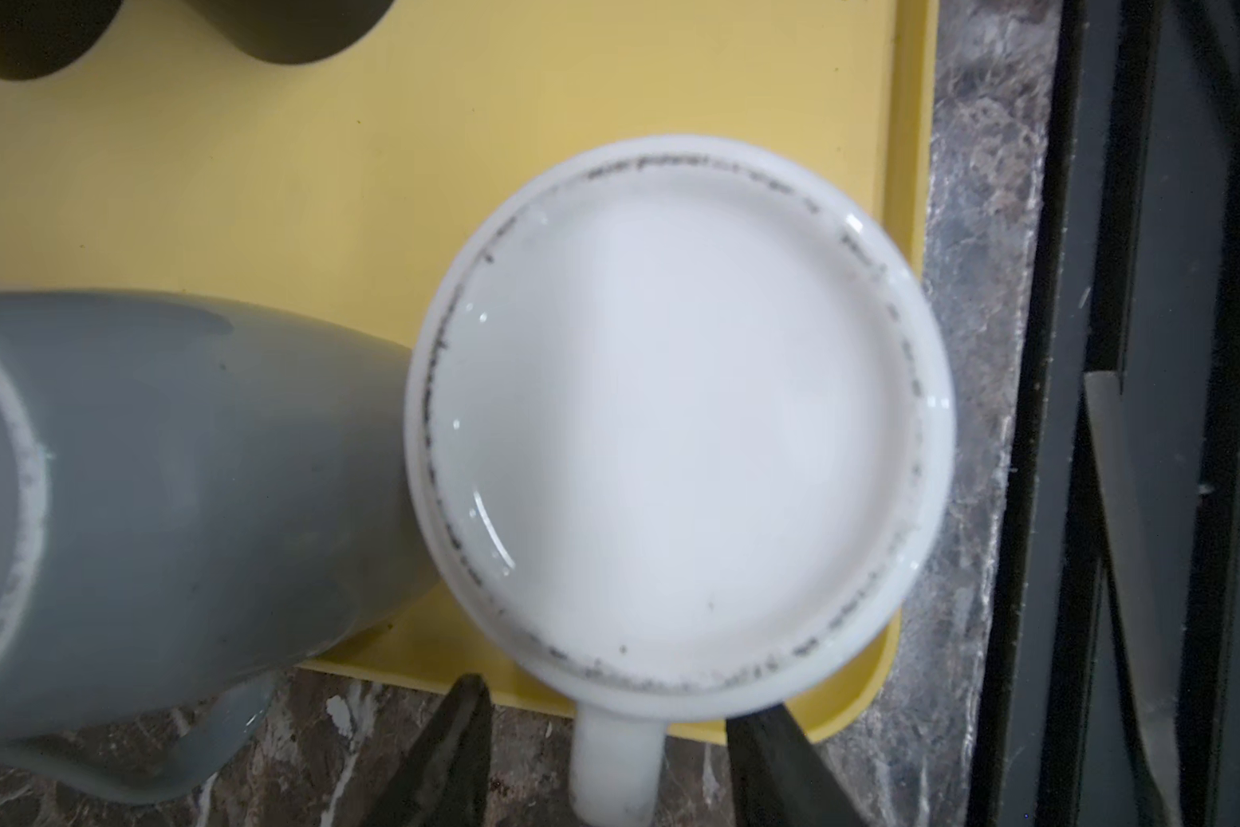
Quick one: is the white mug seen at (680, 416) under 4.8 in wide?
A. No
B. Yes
B

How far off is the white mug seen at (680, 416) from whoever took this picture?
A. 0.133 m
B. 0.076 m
B

